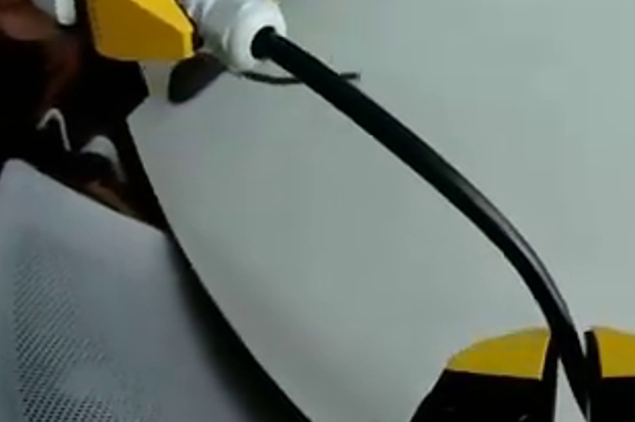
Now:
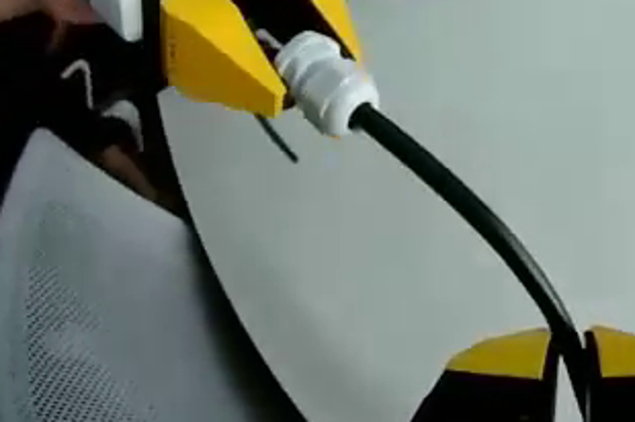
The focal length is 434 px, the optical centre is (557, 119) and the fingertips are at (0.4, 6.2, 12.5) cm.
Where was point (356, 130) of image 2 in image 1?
[263, 60]
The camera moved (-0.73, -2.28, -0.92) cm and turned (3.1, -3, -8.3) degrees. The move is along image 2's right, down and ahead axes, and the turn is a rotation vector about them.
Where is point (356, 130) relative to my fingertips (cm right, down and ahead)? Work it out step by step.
In image 1: (263, 60)
Lens distortion: too large to triangulate
Estimated depth ≈ 10.4 cm
Right of the camera ≈ -5.2 cm
Down from the camera ≈ 0.3 cm
From the fingertips = (right, down, depth) - fingertips = (-5.2, 0.3, 10.4) - (0.4, 6.2, 12.5) = (-5.6, -5.9, -2.1) cm
Between the fingers? no
